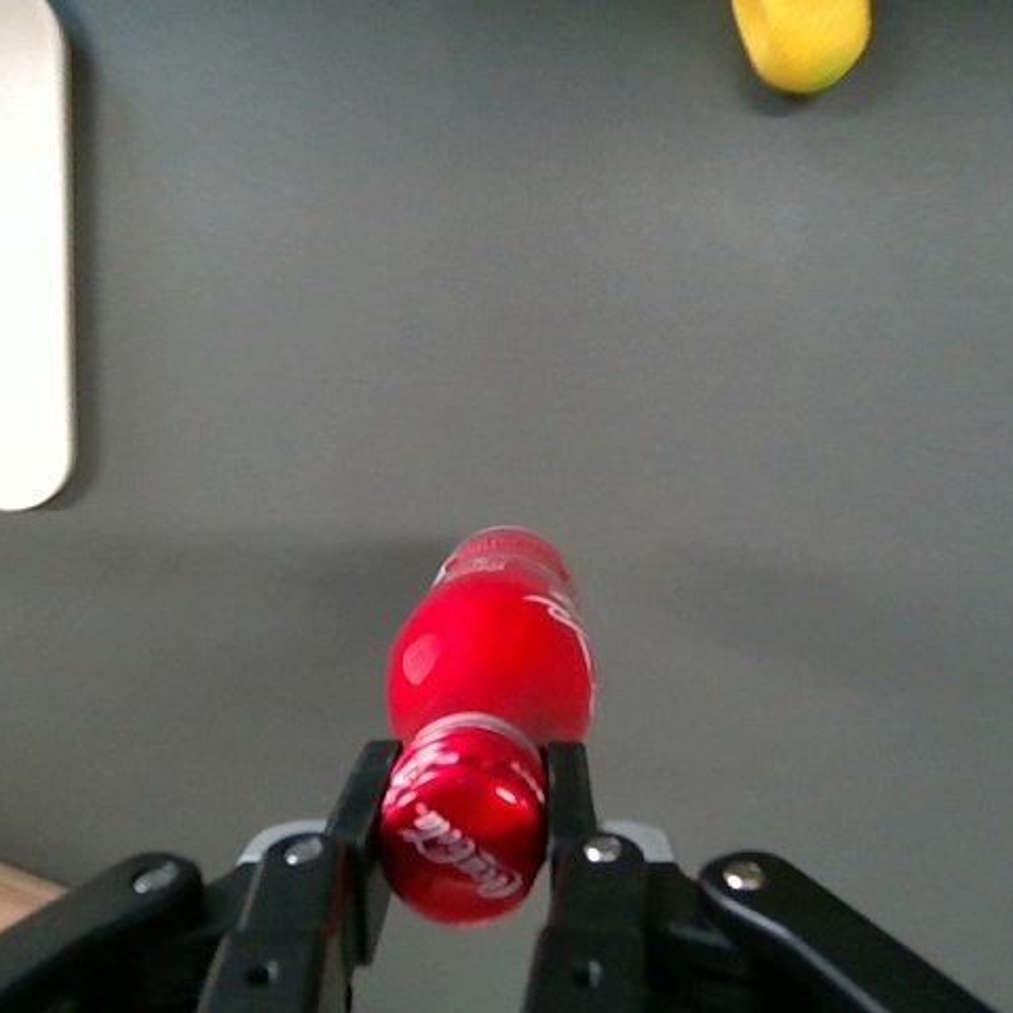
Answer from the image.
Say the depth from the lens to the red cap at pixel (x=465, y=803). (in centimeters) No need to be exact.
12
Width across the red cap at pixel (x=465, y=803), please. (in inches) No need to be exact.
1
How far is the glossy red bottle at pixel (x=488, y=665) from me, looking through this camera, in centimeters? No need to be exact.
17
